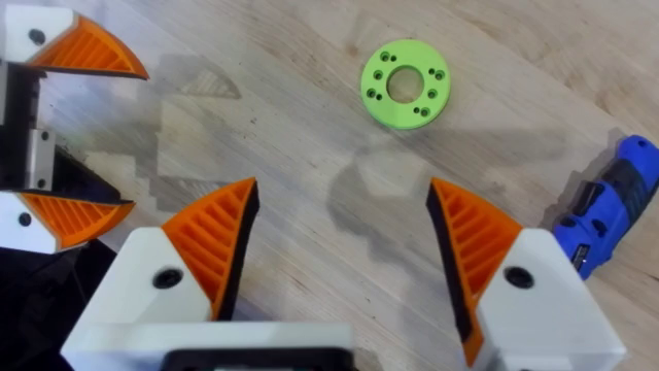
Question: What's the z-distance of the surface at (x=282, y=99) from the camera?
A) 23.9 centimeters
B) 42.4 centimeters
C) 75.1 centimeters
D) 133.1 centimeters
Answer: B)

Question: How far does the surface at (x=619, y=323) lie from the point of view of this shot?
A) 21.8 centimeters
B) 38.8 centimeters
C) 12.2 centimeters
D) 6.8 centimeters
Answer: B)

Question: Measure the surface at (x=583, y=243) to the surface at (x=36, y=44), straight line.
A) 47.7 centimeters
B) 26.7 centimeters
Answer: A)

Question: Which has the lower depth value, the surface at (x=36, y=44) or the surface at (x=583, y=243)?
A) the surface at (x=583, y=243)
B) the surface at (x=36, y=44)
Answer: B)

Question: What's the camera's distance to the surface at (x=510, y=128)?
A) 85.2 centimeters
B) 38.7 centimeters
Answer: B)

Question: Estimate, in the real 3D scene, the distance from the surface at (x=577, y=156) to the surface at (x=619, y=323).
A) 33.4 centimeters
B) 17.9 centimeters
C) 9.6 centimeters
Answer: B)

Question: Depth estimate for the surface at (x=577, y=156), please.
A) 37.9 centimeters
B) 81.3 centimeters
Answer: A)

